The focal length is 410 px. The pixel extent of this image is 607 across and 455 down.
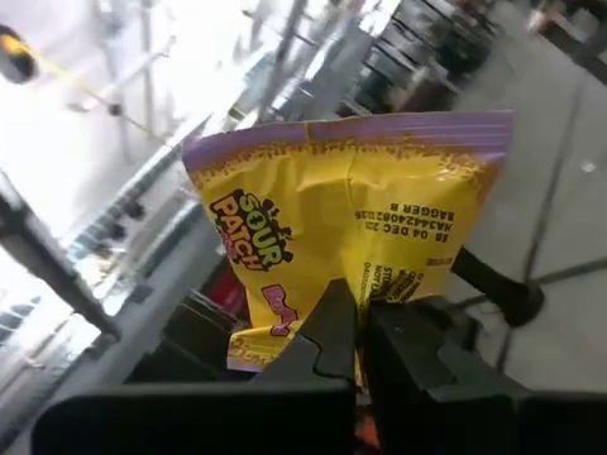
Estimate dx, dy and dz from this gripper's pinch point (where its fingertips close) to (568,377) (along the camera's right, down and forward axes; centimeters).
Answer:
(109.8, 61.2, 153.8)

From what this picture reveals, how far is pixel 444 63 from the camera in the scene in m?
4.90

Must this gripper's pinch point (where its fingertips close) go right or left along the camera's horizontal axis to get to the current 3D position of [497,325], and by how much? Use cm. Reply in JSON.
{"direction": "right", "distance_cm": 111.8}

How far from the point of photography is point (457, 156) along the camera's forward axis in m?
0.10

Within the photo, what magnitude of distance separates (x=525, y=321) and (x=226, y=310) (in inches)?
121.70

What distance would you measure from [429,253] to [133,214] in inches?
187.73

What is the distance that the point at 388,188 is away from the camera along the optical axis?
98 mm

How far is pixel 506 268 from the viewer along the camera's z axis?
2.59 m

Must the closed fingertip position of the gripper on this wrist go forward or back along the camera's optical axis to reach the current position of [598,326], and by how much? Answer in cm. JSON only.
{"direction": "forward", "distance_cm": 155.1}

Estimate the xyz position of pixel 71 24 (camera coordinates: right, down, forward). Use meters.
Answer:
(-1.573, -1.380, 2.860)

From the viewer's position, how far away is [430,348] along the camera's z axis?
6.9cm

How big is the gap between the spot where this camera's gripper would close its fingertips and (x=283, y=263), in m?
0.02

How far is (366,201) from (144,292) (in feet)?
15.72

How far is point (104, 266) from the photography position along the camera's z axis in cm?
429.6

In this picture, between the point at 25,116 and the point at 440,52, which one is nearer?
the point at 25,116

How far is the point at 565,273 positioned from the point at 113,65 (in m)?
3.54

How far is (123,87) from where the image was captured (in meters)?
3.58

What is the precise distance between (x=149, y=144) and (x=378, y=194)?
468.3 centimetres

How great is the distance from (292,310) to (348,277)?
21 millimetres

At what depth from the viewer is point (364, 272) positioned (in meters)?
0.10

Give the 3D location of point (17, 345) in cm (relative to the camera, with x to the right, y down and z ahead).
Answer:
(-262.2, 108.5, 387.1)

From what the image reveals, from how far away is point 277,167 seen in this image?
0.11 m

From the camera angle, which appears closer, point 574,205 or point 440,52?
point 574,205

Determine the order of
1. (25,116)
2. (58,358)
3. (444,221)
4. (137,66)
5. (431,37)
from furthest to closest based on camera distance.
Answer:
(431,37), (58,358), (137,66), (25,116), (444,221)

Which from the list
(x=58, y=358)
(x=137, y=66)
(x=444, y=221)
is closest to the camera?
(x=444, y=221)

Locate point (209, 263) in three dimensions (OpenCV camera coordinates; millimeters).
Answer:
(-1051, 406, 4669)
